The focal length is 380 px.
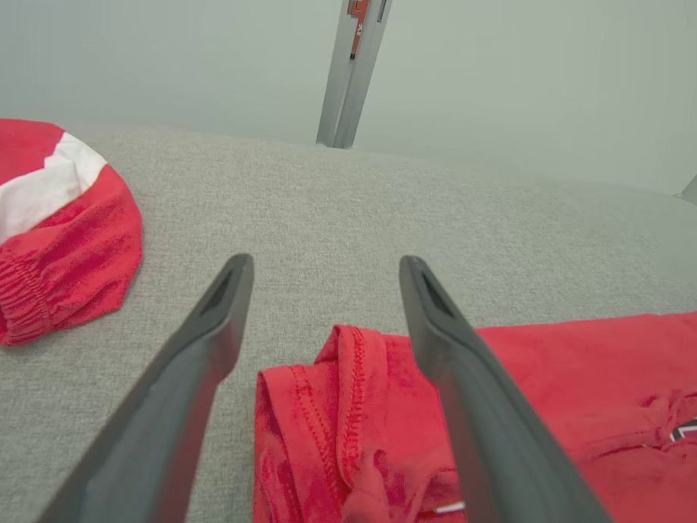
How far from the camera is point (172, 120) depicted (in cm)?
63.6

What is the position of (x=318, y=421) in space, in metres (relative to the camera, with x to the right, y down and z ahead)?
(-0.012, 0.063, 0.149)

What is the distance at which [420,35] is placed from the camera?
64.1 cm

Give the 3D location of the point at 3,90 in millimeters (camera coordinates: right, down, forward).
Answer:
(-566, -281, 536)

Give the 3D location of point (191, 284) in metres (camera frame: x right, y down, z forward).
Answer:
(-0.093, 0.013, 0.215)

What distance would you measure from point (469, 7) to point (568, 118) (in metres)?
0.353

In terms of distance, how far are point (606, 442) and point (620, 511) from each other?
0.030 meters

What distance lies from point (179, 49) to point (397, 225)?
508 mm

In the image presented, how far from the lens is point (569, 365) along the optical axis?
0.230 m

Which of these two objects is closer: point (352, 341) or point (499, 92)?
point (352, 341)

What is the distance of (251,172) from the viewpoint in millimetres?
327

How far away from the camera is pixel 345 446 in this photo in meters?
0.137

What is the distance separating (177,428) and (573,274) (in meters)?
0.337

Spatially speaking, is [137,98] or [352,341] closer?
[352,341]

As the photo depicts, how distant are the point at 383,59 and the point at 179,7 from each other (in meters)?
0.343

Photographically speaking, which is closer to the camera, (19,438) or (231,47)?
(19,438)

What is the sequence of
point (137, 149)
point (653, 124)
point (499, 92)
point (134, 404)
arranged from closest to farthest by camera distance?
point (134, 404) → point (137, 149) → point (499, 92) → point (653, 124)

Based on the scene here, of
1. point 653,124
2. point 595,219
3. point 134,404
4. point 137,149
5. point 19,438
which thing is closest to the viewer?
point 134,404

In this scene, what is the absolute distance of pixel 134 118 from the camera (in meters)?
0.617

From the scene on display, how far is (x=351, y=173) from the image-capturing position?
1.223 ft

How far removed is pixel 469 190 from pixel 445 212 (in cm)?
7.5

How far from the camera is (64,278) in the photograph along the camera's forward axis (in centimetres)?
16.7

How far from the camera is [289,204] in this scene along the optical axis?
0.299 m
